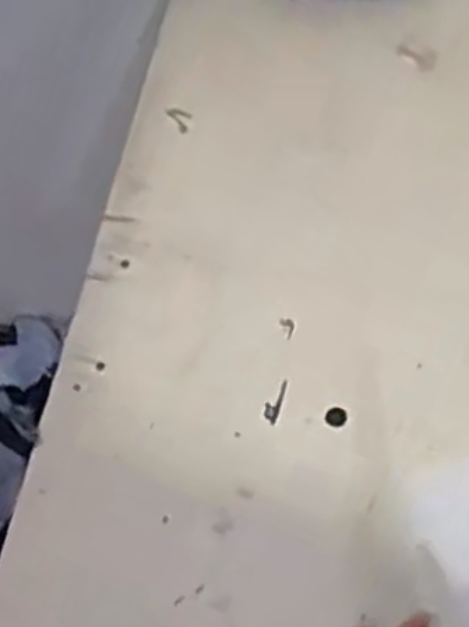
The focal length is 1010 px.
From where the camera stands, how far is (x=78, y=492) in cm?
64.1

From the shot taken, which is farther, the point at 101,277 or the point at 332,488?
the point at 101,277

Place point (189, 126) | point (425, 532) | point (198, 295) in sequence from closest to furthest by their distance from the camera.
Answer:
point (425, 532) < point (198, 295) < point (189, 126)

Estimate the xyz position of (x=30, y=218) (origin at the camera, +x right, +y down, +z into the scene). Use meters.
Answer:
(-0.330, -0.148, 1.706)

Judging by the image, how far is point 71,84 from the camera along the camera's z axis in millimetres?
1641

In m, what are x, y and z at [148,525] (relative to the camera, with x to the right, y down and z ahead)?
(-0.054, 0.133, 0.626)

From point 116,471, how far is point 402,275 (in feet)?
0.78

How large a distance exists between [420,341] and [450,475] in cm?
10.0

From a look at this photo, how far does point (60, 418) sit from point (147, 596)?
136 millimetres

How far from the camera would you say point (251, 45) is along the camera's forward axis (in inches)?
32.57

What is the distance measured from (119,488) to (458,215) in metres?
0.30

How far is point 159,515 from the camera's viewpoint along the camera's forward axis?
2.062ft

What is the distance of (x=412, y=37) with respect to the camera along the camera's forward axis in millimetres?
815

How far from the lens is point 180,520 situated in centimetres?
62.5

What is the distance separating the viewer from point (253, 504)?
623 millimetres

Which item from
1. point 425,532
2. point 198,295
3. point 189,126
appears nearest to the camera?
point 425,532

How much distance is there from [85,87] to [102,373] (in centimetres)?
105.0

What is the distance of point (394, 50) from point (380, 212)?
0.15m

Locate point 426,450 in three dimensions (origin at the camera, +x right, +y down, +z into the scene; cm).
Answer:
(12.0, 8.5, 62.3)

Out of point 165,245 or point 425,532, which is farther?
point 165,245

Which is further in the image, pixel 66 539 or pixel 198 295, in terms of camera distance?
pixel 198 295

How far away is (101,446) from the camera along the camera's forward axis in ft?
2.15

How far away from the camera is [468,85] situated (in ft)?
2.55
